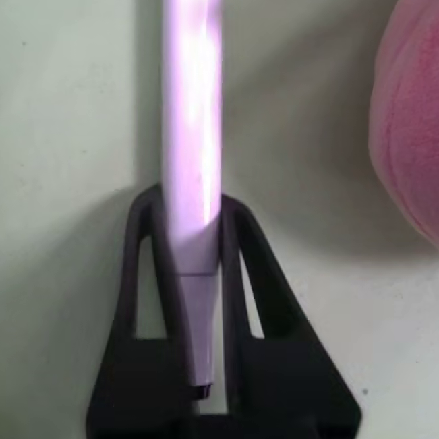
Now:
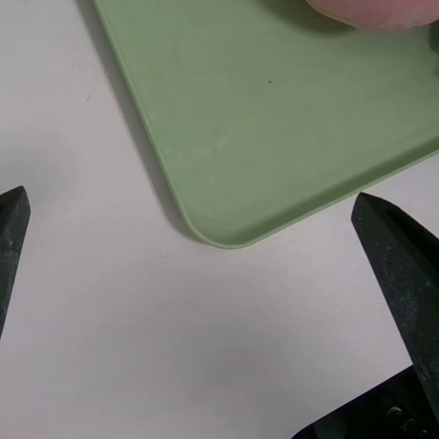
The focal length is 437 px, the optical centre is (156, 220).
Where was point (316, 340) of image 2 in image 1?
out of view
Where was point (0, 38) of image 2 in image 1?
out of view
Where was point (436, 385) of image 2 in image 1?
on the gripper
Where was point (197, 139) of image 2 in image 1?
out of view
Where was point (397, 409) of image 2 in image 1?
out of view
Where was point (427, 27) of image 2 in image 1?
out of view
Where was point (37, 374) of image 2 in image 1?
out of view
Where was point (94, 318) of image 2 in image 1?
out of view
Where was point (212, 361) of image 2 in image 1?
out of view
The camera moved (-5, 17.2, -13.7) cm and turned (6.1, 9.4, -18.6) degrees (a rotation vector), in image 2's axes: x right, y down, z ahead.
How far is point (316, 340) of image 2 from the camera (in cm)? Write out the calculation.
Same point in image 1: out of view, so can't triangulate
Depth by eye ≈ 29.5 cm
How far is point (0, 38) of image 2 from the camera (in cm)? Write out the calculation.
Same point in image 1: out of view, so can't triangulate
Depth by eye ≈ 24.2 cm
